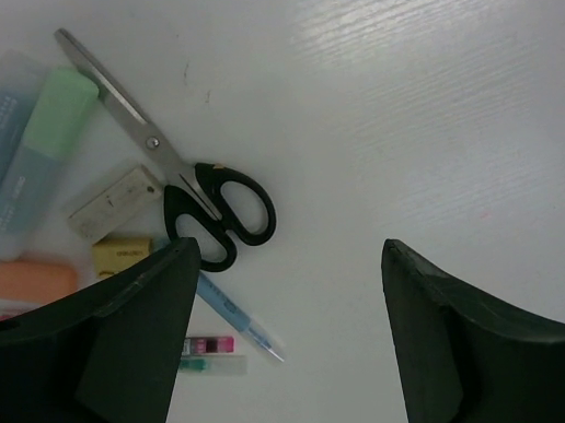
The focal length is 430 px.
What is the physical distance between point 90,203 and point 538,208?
11.05 inches

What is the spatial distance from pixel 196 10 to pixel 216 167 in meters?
0.083

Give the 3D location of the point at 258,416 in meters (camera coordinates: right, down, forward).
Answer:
(-0.017, 0.155, 0.326)

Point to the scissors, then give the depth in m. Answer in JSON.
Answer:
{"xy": [187, 199], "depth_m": 0.252}

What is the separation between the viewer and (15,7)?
21.3 centimetres

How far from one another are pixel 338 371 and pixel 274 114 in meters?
0.193

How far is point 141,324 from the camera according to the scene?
103mm

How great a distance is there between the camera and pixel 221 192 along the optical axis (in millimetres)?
257

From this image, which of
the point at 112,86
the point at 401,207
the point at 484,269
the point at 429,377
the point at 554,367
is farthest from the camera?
the point at 484,269

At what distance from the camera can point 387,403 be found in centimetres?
33.1

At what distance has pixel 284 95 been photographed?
0.238m

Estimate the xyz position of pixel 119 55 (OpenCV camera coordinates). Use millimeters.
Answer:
(-85, -82, 225)

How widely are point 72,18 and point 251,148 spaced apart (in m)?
0.112

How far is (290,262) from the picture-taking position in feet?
0.913

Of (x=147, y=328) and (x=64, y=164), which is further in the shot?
(x=64, y=164)

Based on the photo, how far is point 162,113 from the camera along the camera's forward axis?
0.779 feet

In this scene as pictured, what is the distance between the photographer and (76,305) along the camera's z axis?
0.296 ft

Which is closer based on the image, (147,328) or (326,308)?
(147,328)

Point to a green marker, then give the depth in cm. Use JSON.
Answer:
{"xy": [45, 150], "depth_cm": 22.4}
